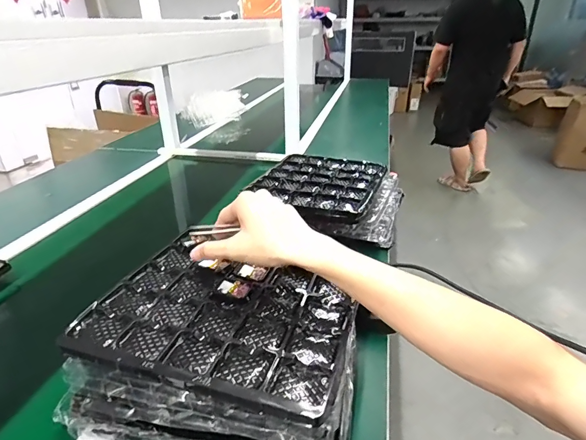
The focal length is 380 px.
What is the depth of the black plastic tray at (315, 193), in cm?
84.7
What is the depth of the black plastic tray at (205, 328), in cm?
44.0
